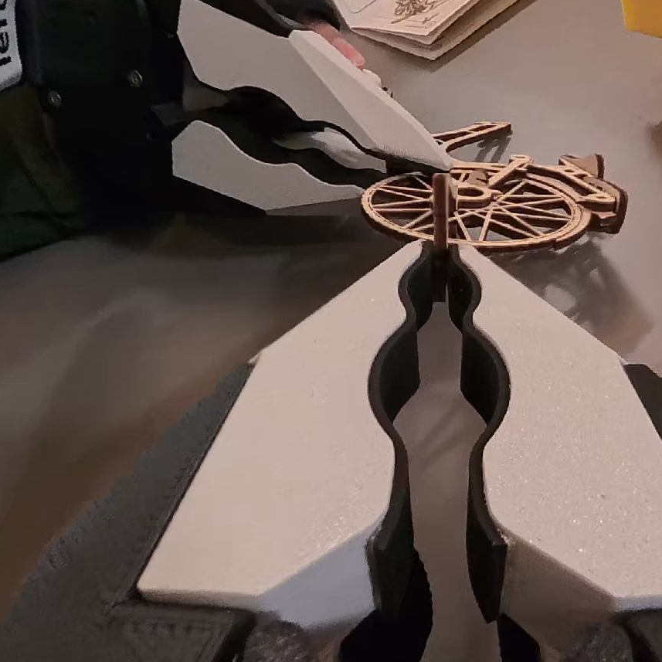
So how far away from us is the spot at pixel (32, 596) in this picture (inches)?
2.9 in
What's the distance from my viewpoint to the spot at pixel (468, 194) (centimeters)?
18.6 cm
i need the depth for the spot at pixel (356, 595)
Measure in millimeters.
73 mm
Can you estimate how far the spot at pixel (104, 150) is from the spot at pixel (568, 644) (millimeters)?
240 mm
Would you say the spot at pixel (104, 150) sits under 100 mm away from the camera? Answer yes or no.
no
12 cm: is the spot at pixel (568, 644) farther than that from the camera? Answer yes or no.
no
